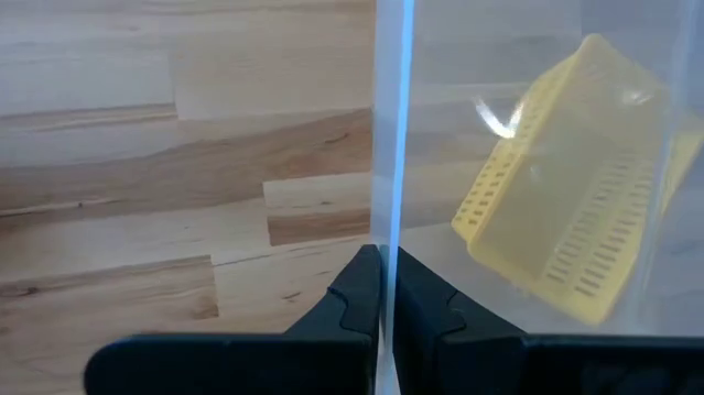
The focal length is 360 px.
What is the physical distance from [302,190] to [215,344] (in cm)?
21.2

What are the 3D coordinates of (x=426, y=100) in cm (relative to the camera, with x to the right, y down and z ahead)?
(4.8, -6.1, 22.6)

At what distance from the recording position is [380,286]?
7.9cm

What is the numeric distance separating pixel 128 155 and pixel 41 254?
0.269ft

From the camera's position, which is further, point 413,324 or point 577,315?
point 577,315

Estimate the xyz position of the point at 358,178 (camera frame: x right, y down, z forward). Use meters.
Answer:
(0.005, -0.013, 0.251)

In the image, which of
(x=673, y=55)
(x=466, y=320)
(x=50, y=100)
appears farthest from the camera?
(x=673, y=55)

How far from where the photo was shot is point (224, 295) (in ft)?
0.798

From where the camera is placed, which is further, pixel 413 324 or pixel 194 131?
pixel 194 131

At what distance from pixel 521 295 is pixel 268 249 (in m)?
0.175

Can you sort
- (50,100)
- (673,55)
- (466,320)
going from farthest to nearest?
(673,55), (50,100), (466,320)

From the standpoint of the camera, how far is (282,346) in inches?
1.36

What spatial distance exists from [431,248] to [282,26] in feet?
0.564

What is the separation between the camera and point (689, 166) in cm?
24.5

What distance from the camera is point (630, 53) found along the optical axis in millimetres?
247

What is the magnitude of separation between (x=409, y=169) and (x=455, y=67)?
0.251 feet

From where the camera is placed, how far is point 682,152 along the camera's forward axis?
0.802 feet

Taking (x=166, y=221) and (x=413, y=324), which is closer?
(x=413, y=324)

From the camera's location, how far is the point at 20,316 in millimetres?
223

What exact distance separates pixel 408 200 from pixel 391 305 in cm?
13.9

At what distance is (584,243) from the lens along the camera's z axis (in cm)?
23.8

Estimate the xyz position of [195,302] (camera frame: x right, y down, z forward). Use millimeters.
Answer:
(-106, 71, 240)

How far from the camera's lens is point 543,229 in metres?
0.236
